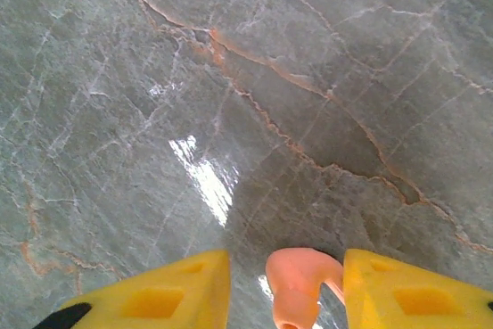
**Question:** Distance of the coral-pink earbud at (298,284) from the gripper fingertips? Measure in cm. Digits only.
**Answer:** 0.6

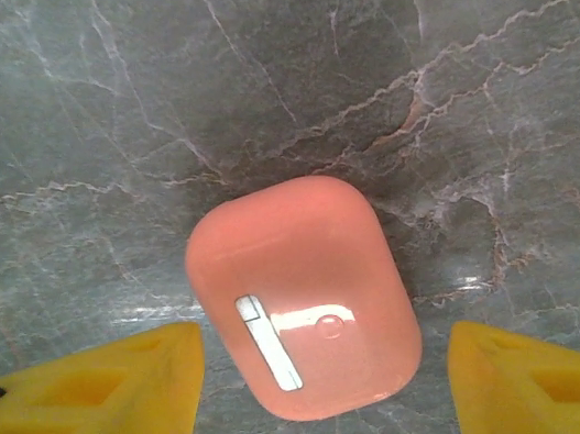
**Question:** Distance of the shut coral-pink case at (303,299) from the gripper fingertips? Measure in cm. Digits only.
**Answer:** 1.2

